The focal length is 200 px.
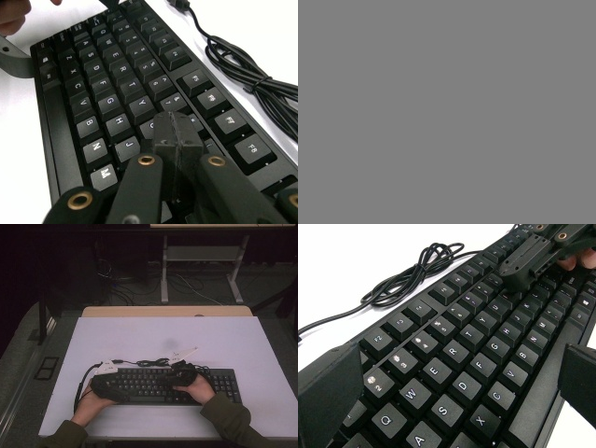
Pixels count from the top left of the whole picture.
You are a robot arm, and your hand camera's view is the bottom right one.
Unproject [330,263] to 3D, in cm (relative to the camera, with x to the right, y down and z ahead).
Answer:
(-11.4, -7.0, 19.3)

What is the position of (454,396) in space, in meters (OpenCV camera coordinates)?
(0.004, 0.035, 0.119)

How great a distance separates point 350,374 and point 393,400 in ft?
0.14

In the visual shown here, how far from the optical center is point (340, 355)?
71mm

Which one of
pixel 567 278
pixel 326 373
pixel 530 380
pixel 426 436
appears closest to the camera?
pixel 326 373

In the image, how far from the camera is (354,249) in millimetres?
213

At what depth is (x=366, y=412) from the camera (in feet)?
0.33

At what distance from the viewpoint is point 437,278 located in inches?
8.12

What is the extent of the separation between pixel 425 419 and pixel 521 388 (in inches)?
2.46

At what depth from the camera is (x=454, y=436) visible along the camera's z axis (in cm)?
10.8

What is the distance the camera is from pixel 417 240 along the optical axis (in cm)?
24.3

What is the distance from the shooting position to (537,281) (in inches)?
7.97

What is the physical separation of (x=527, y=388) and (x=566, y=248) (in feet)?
0.35

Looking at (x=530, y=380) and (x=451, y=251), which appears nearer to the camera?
(x=530, y=380)

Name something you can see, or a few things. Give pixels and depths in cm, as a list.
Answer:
- black keyboard [463, 359]: 13.1 cm

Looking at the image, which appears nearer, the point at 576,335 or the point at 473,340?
the point at 473,340

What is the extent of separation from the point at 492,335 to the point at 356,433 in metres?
0.11

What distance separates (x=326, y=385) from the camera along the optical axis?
0.203 ft
